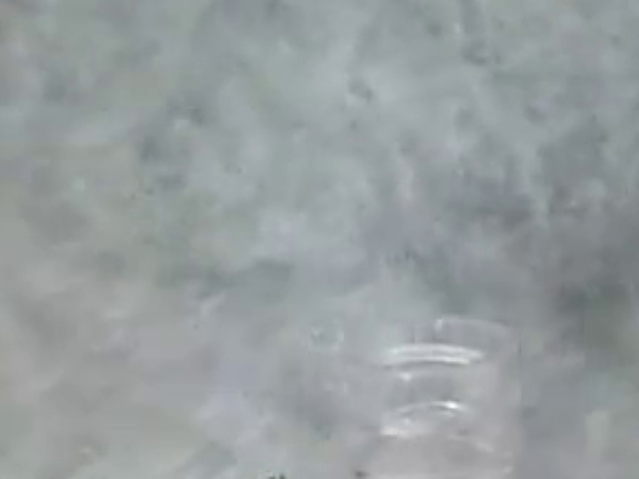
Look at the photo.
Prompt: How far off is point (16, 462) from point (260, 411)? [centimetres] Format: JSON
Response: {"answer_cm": 4.2}

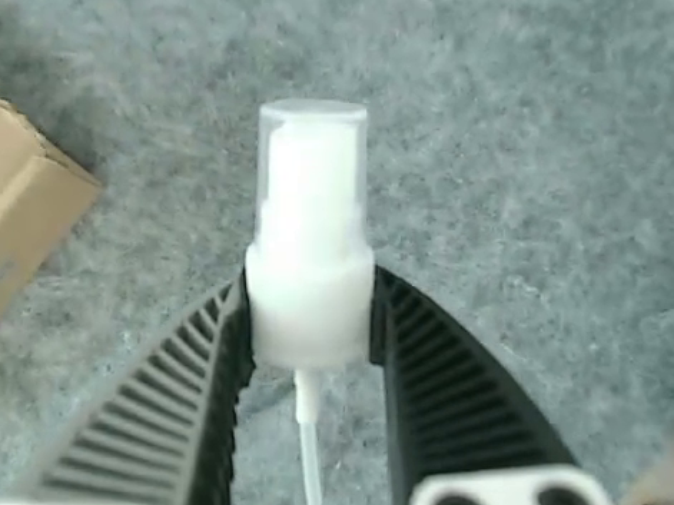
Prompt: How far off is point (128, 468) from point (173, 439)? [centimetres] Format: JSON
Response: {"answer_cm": 0.7}

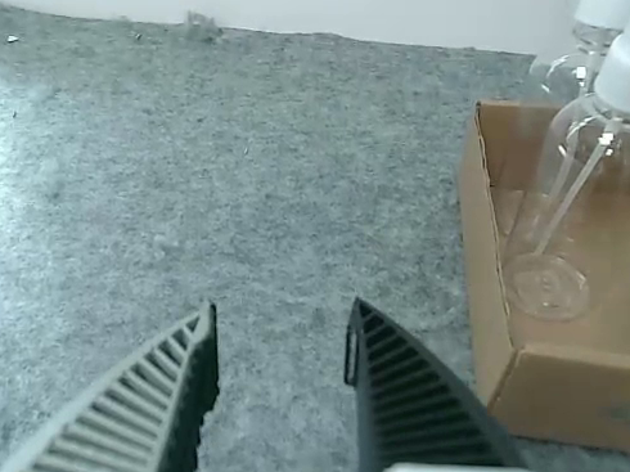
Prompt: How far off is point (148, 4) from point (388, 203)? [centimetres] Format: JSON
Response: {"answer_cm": 28.4}

